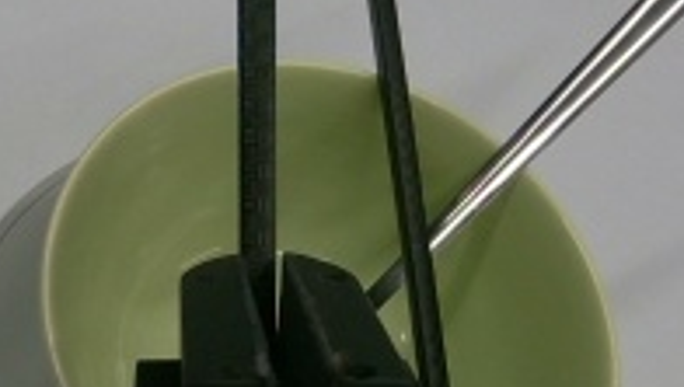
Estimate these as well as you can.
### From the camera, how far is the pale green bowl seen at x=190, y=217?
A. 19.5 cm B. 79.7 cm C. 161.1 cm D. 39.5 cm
A

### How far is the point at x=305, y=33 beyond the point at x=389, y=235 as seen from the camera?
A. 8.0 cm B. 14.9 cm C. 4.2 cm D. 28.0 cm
A

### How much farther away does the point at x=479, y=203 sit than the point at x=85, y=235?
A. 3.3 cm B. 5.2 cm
A

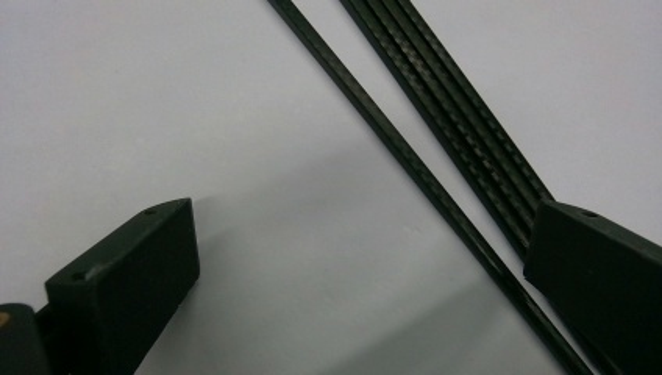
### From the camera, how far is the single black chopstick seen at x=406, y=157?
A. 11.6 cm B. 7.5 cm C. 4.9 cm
A

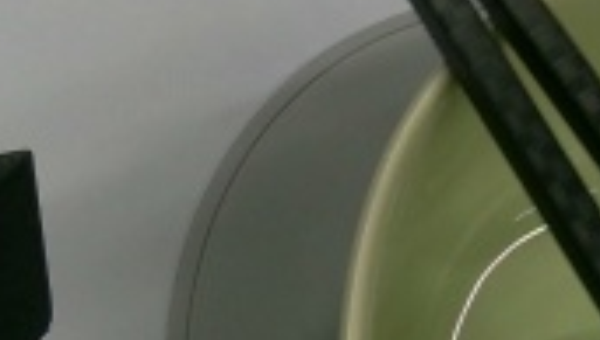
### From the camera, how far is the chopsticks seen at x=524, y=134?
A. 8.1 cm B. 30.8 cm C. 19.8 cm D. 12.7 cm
A

